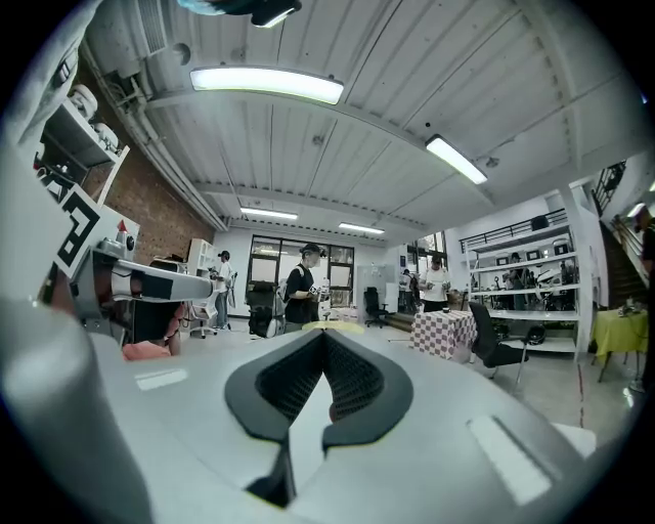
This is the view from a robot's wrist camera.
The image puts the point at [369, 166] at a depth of 2.10 m.
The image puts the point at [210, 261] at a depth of 3.49 m.
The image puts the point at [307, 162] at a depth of 2.10 m.
